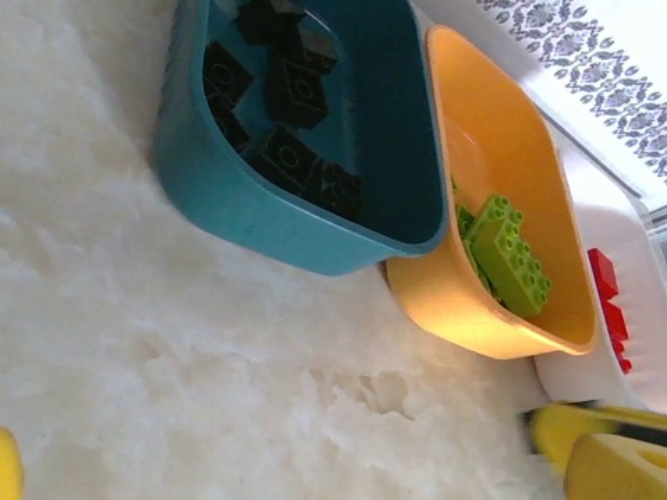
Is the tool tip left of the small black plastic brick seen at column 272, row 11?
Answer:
No
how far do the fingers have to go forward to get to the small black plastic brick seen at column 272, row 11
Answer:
0.301 meters
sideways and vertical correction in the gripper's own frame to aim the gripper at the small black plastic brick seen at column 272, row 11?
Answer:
Left by 0.013 meters; up by 0.061 meters
